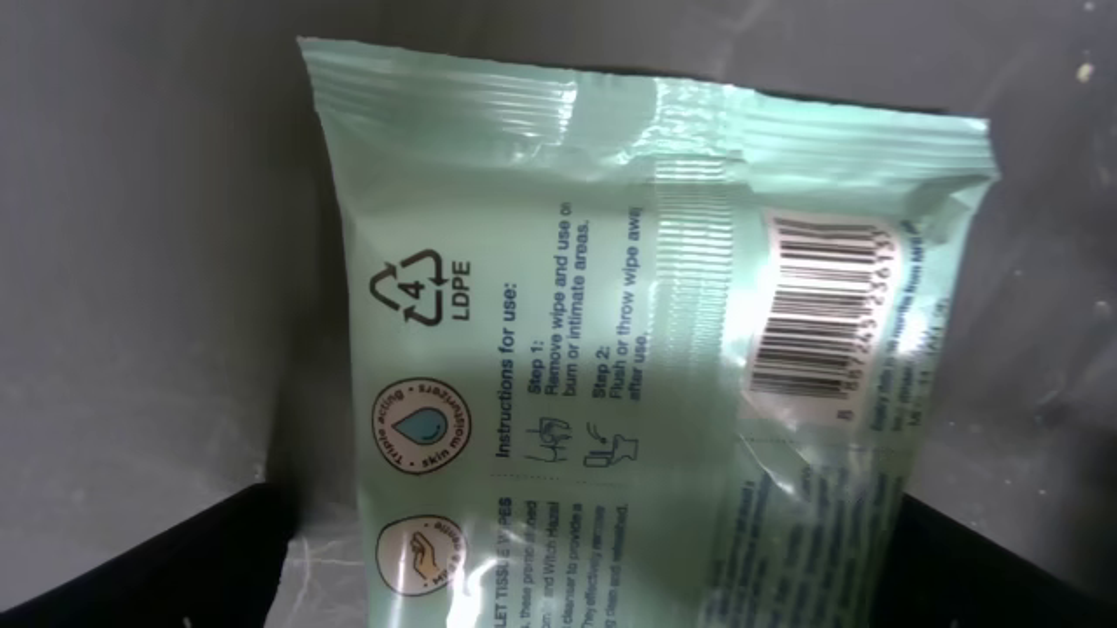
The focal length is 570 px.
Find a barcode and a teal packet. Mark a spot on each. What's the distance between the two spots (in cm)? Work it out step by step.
Barcode: at (835, 255), depth: about 7.2 cm
Teal packet: at (653, 252), depth: about 7.0 cm
Difference in the image plane: about 2.3 cm
Depth difference = 7.2 - 7.0 = 0.2 cm
Total distance = sqrt(difference in the image plane^2 + depth difference^2) = sqrt(2.3^2 + 0.2^2) = 2.3 cm
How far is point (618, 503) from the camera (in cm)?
7.7
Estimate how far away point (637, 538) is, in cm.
7.8
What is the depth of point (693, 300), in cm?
7.1
